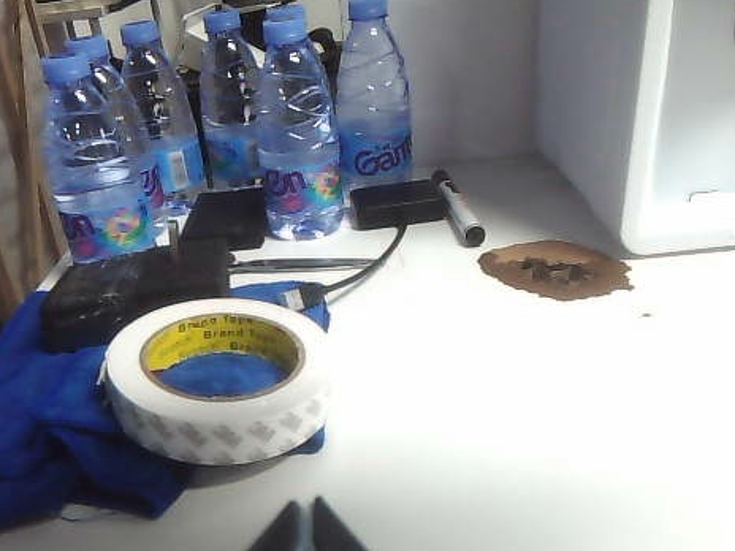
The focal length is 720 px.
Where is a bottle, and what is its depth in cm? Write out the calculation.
Position in the image: (298, 136)
Edge pixels: (290, 21), (305, 237)
Size in pixels = √((305 − 290)² + (237 − 21)²) = 217 px
Physical size ≈ 16.2 cm
Depth = focal length × physical size ÷ size in pixels = 720 × 16.2 ÷ 217 = 53.8 cm
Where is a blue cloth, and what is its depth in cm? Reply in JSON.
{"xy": [27, 439], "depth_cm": 37.2}
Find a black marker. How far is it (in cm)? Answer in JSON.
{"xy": [464, 220], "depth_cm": 55.3}
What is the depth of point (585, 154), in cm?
55.4
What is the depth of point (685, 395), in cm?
36.9
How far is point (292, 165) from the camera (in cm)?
56.2
